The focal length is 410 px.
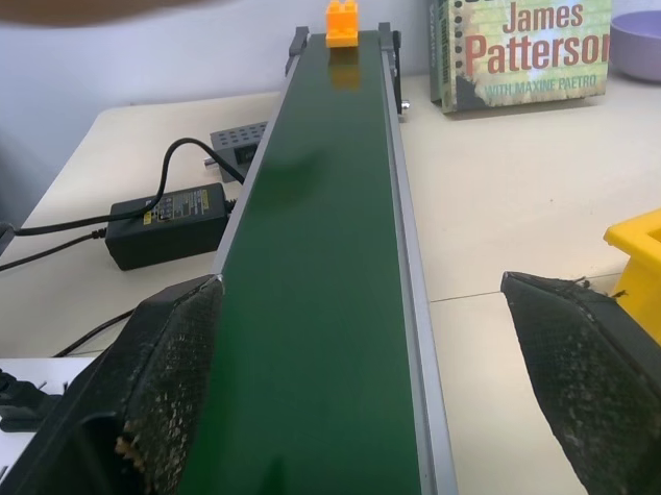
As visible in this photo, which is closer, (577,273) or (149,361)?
(149,361)

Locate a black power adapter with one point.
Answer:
(168, 220)

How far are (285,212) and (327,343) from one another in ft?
0.294

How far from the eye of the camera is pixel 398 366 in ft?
0.472

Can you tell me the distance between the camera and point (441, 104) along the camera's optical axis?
489mm

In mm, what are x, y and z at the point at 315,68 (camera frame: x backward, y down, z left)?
(-407, -177, 15)

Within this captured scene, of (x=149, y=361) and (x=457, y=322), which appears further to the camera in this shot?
(x=457, y=322)

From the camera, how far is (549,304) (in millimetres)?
80

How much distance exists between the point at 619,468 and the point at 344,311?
109 millimetres

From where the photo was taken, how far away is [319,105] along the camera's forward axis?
0.331 m

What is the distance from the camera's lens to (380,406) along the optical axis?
132 mm

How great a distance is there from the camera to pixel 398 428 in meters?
0.126

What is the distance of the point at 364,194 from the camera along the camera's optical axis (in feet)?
0.755

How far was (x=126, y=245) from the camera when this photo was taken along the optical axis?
29.7 centimetres

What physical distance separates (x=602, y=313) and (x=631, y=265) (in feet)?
0.458

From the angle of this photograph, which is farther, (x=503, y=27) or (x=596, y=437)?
(x=503, y=27)

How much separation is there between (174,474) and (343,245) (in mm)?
139

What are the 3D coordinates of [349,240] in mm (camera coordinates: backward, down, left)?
(-201, -3, -9)
